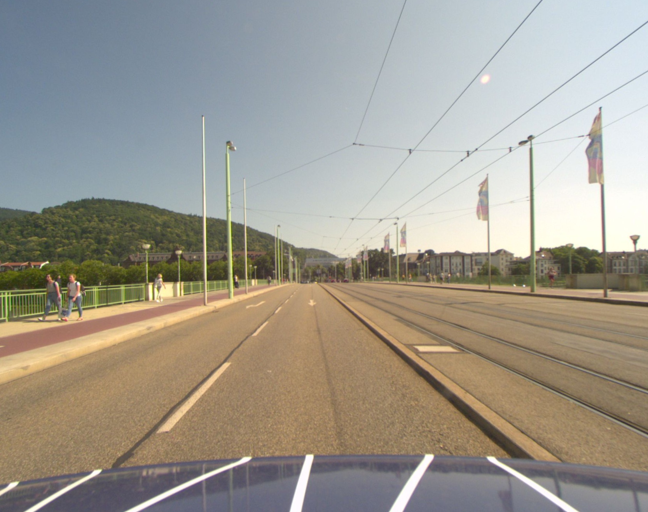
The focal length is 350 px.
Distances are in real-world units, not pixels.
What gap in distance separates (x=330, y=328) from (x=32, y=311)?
1090cm

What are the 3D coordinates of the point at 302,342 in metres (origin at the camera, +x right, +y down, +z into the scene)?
(-0.57, 2.19, 8.74)

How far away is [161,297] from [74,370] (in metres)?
15.0

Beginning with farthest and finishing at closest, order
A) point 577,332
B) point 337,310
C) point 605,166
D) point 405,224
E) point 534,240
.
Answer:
1. point 405,224
2. point 534,240
3. point 605,166
4. point 337,310
5. point 577,332

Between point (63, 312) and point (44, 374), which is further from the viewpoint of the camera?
point (63, 312)

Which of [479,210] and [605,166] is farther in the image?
[479,210]

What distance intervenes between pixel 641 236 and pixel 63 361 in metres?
29.2

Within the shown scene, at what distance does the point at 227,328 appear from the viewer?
1162 cm

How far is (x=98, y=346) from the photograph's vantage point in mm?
8029

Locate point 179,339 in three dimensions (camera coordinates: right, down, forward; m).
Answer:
(-4.12, 2.38, 9.71)

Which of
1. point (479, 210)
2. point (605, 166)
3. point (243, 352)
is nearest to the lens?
point (243, 352)

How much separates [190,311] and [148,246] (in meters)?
7.92

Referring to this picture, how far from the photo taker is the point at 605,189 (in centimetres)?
1924

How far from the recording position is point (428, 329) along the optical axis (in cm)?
989

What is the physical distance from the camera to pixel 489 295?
2549 cm

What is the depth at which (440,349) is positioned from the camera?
24.1 ft

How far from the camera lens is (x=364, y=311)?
49.4ft

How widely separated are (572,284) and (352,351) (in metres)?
27.0

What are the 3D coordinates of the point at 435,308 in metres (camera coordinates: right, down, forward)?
(4.85, 2.33, 15.73)

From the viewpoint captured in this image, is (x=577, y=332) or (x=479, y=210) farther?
(x=479, y=210)

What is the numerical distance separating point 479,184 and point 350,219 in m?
13.7

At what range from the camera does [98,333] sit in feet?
32.4

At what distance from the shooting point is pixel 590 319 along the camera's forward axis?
12.1 meters
